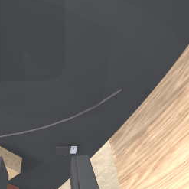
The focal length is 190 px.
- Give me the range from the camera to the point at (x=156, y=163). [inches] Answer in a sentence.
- In this image, the depth of the point at (x=156, y=163) is roughly 23.3 in.
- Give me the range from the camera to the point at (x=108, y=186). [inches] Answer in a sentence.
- In this image, the depth of the point at (x=108, y=186) is roughly 80.8 in.
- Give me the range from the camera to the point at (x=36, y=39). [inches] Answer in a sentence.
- In this image, the depth of the point at (x=36, y=39) is roughly 7.2 in.
